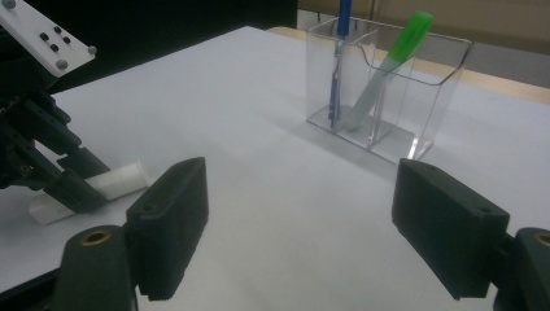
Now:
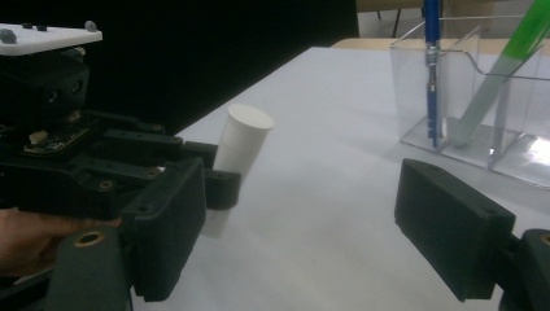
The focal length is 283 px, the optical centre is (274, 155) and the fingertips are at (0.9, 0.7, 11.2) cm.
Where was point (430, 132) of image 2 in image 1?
[330, 115]
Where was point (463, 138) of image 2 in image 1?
[354, 123]
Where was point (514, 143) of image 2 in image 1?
[390, 132]
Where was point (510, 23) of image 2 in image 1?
[397, 33]
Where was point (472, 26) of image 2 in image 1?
[372, 28]
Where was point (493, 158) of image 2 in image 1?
[371, 142]
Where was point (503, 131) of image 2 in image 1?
[380, 120]
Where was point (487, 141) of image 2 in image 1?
[370, 128]
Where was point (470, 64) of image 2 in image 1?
[364, 59]
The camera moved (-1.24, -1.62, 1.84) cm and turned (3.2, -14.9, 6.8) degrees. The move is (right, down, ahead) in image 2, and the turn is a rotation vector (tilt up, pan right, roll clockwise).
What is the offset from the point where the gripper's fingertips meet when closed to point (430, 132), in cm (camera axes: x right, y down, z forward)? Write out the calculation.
Match in image 1: (330, 115)
Lens distortion: small
Corrected for the turn = (330, 115) rotated by (-3.2, 14.9, -6.8) degrees = (407, 117)
Shift in x = 407 - 430 = -23 px
Pixels from centre = 407 - 274 = 133 px
Depth = (focal length * move right - pixels from centre * move ahead) / shift = (283 * (-1.24) - 133 * 1.84) / (-23) = (-350.92 - 244.72) / (-23) = -595.64 / (-23) = 25.9 cm
Right of the camera = (x - centre x) * depth / focal length = (430 - 274) * 25.9 / 283 = 14.3 cm
Down from the camera = (y - centre y) * depth / focal length = (132 - 155) * 25.9 / 283 = -2.1 cm
Offset = (right, down, depth) - fingertips = (14.3, -2.1, 25.9) - (0.9, 0.7, 11.2) = (13.4, -2.8, 14.7) cm
Is that point where the fingertips would close? no
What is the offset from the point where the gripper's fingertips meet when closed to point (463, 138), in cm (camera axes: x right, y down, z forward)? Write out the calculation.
Match in image 1: (354, 123)
Lens distortion: small, but the parallax is too slight for a reliable depth
Estimated depth ~ 23.0 cm
Right of the camera ~ 15.5 cm
Down from the camera ~ -1.5 cm
Offset = (right, down, depth) - fingertips = (15.5, -1.5, 23.0) - (0.9, 0.7, 11.2) = (14.6, -2.2, 11.8) cm
Is that point where the fingertips would close? no
